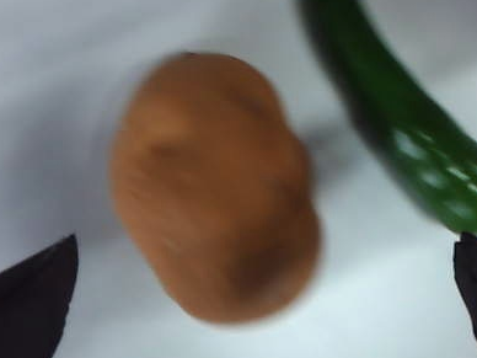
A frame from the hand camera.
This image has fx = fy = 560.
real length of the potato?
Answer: I make the potato about 8.4 centimeters.
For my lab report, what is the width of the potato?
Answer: Around 6.0 centimeters, I'd say.
